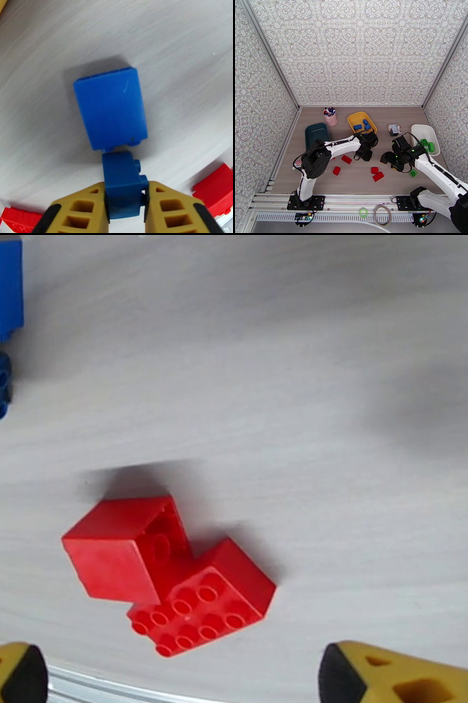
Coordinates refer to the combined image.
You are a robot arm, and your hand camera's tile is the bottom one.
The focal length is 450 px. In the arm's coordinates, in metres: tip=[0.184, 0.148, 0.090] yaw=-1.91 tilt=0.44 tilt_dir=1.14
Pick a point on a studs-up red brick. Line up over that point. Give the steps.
Studs-up red brick: pixel (209, 605)
Where the gripper would land: (291, 498)
Gap right in the picture ≈ -0.023 m
Gap up in the picture ≈ -0.044 m
Picture right, in the arm's axes = (cos(yaw), sin(yaw)) = (cos(-1.91), sin(-1.91)) = (-0.333, -0.943)
Picture up, in the arm's axes = (-sin(yaw), cos(yaw)) = (0.943, -0.333)
Move = gap right × picture right + gap up × picture up = -0.023 × (-0.333, -0.943) + (-0.044) × (0.943, -0.333) = (-0.034, 0.036) m
Target = tip + move = (0.184, 0.148) + (-0.034, 0.036) = (0.150, 0.184) m
Distance to move = √((-0.034)² + 0.036²) = 0.050 m
Lined up to begin with (within 0.02 m)? 0.050 ≥ 0.02, so no
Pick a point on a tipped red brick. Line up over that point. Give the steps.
Tipped red brick: pixel (119, 552)
Where the gripper would land: (291, 498)
Gap right in the picture ≈ -0.054 m
Gap up in the picture ≈ -0.019 m
Picture right, in the arm's axes = (cos(yaw), sin(yaw)) = (cos(-1.91), sin(-1.91)) = (-0.333, -0.943)
Picture up, in the arm's axes = (-sin(yaw), cos(yaw)) = (0.943, -0.333)
Move = gap right × picture right + gap up × picture up = -0.054 × (-0.333, -0.943) + (-0.019) × (0.943, -0.333) = (0.000, 0.057) m
Target = tip + move = (0.184, 0.148) + (0.000, 0.057) = (0.184, 0.205) m
Distance to move = √(0.000² + 0.057²) = 0.057 m
Lined up to begin with (within 0.02 m)? 0.057 ≥ 0.02, so no
